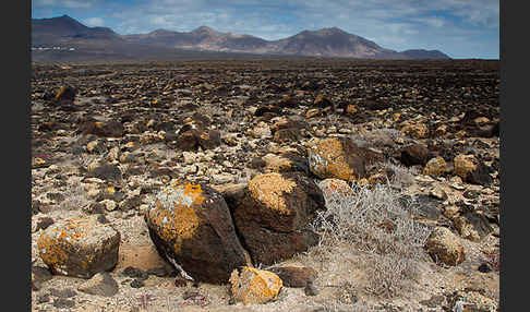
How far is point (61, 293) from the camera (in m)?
2.936
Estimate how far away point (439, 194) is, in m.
4.840
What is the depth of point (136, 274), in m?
3.301
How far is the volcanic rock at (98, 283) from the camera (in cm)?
302.3
